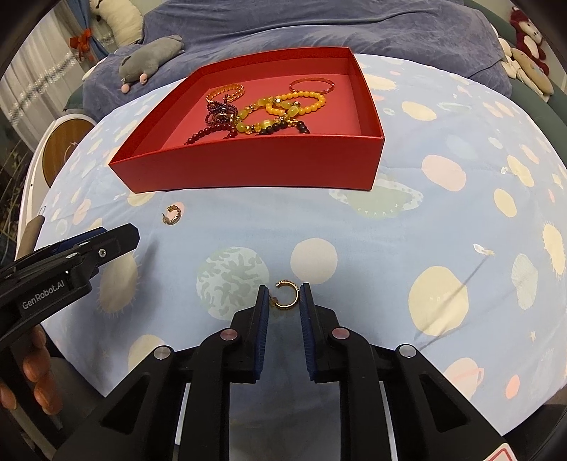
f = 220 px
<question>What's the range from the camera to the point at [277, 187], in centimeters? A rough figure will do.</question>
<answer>Approximately 17 centimeters.</answer>
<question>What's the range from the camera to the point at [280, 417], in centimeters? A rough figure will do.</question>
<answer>Approximately 9 centimeters.</answer>
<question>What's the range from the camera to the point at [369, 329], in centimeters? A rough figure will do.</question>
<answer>Approximately 11 centimeters.</answer>
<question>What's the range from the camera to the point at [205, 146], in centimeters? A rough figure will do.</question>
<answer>Approximately 13 centimeters.</answer>
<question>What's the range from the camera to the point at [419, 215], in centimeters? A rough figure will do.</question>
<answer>Approximately 14 centimeters.</answer>
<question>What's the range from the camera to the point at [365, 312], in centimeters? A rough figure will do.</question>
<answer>Approximately 12 centimeters.</answer>
